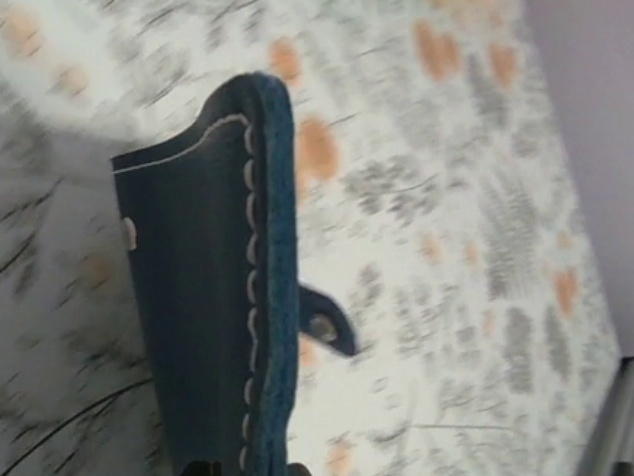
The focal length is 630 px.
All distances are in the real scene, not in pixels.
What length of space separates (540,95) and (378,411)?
0.47 meters

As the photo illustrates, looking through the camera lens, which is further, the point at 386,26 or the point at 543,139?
the point at 543,139

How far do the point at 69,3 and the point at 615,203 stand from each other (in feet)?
2.21

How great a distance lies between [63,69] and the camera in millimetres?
173

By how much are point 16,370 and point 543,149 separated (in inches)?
21.76

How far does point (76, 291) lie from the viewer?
0.524 ft

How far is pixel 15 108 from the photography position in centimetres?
15.6

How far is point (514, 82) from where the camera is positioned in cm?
57.5

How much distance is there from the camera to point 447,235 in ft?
1.23

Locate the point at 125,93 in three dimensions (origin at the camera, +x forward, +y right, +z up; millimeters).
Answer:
(191, -59, 44)

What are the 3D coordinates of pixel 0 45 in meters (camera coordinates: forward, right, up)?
(0.157, -0.083, 0.050)

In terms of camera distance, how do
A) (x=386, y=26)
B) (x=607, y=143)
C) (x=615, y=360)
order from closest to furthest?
(x=386, y=26), (x=615, y=360), (x=607, y=143)

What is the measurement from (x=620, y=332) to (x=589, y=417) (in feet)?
0.81

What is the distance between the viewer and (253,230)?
0.210 feet

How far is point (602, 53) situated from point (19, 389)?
2.323 feet

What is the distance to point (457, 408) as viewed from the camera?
337 millimetres

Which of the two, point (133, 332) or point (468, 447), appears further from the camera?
point (468, 447)

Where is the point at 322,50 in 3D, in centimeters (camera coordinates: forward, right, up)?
(30.1, 0.1, 8.7)

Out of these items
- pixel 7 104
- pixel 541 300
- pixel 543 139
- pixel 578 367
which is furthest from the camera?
pixel 543 139

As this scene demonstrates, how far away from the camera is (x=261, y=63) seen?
0.841ft

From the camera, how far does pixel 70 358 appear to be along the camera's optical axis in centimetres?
15.3

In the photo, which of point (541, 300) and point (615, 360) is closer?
point (541, 300)

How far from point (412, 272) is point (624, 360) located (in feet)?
1.76
